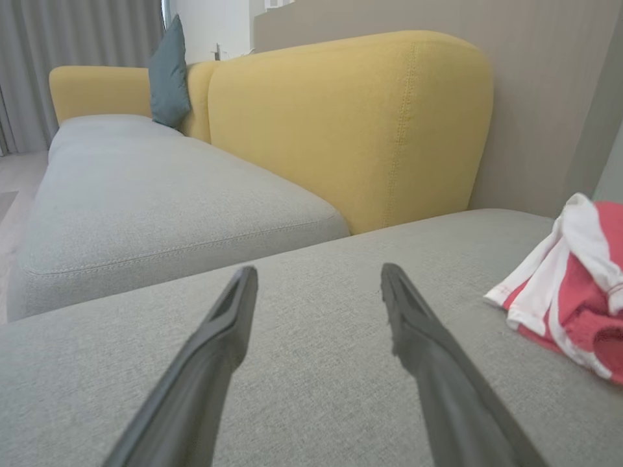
| distance from camera to point (381, 74) | 23.1 inches. |
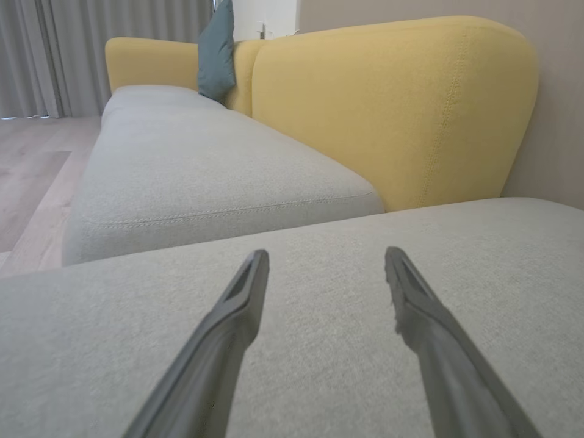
| distance from camera to point (553, 60) | 22.7 inches. |
